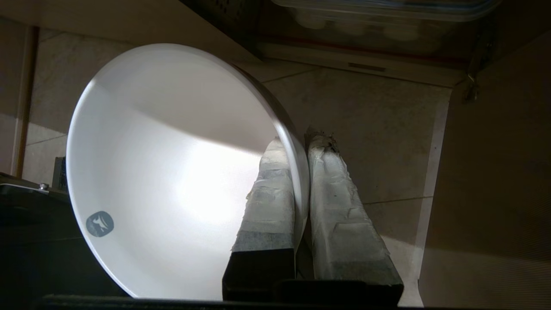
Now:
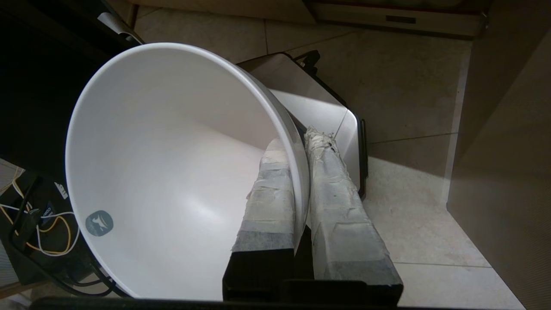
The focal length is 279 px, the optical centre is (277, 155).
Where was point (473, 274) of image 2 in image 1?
out of view
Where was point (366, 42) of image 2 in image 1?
[325, 84]
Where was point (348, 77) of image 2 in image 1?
[307, 127]
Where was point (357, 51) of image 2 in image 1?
[316, 95]
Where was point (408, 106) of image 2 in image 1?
[378, 163]
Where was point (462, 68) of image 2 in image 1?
[438, 120]
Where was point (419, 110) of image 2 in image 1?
[391, 168]
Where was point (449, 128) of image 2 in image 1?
[426, 191]
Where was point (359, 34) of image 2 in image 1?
[316, 74]
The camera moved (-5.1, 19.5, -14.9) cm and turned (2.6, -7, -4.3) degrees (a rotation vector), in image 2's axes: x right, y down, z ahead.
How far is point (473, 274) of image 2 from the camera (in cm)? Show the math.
Match in image 1: out of view, so can't triangulate
Depth by eye ≈ 64.6 cm
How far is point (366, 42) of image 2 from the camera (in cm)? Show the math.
Match in image 1: (325, 84)
Lens distortion: small
Corrected for the turn = (325, 84) rotated by (-2.6, 7, 4.3) degrees = (365, 101)
Shift in y = 101 - 42 = 59 px
Pixels from centre = 101 - 155 = -54 px
Depth = (focal length * move down - pixels from centre * move ahead) / shift = (279 * 19.5 - (-54) * (-14.9)) / 59 = (5440.5 - 804.6) / 59 = 4635.9 / 59 = 78.6 cm
